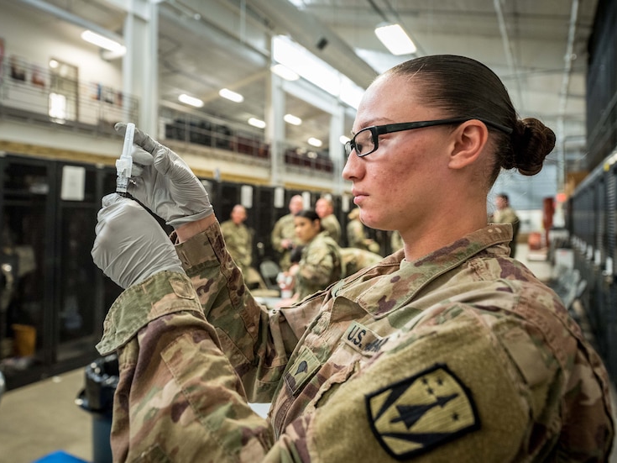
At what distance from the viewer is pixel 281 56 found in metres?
7.69

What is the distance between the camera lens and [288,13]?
23.9 ft

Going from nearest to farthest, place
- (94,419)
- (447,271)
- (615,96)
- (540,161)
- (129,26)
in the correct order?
(447,271), (540,161), (94,419), (615,96), (129,26)

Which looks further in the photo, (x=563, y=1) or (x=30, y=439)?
(x=563, y=1)

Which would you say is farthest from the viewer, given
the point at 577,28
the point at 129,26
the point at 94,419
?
the point at 577,28

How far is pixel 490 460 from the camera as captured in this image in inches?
21.0

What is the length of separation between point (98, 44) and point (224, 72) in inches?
112

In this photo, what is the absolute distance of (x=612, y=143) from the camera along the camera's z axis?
5.81 m

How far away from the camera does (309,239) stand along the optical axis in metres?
4.26

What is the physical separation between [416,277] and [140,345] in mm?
474

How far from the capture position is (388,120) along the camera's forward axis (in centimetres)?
83

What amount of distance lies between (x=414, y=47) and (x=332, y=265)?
5.57 meters

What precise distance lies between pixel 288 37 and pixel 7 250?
5905mm

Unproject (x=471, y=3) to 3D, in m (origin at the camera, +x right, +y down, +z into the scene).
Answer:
(3.13, -4.37, 9.03)

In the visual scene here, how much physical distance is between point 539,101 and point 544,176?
3.08 m

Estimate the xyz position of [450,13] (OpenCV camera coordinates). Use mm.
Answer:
(2849, -4389, 9433)

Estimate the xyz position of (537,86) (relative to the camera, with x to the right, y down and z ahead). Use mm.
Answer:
(6643, -4189, 13680)

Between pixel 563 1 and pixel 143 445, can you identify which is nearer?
pixel 143 445

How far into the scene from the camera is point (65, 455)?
1.81 metres

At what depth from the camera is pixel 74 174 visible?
161 inches

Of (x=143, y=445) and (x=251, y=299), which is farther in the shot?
(x=251, y=299)

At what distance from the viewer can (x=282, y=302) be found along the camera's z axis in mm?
3804

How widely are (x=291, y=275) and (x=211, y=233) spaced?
333 centimetres
